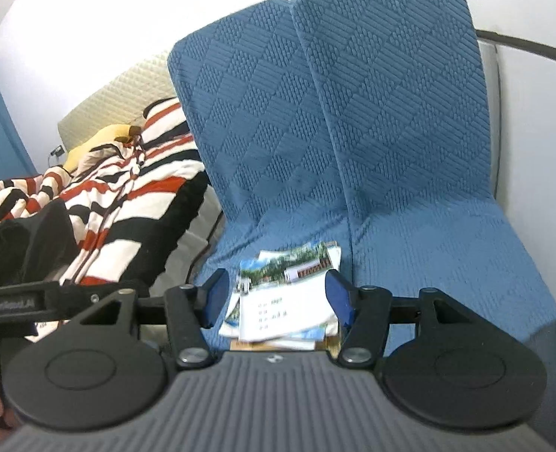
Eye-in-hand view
### I want to know how far the spot at pixel [195, 190] is from the spot at pixel [137, 259]. Give it in cm.
about 27.9 cm

### What distance is the spot at pixel [195, 190] from the camera at, in cm?
about 74.6 cm

### how far apart the spot at pixel [236, 247] and the spot at pixel [477, 184]
Give it in cm.
about 59.0 cm

### How much farther from the camera is the spot at pixel [69, 158] than the spot at pixel [477, 184], in cm?
about 117.0 cm

### closest to cam between the spot at pixel [236, 247] and the spot at pixel [367, 342]?
the spot at pixel [367, 342]

### Where along the depth axis is the spot at pixel [137, 259], counting from the camera, in cm?
about 53.6 cm

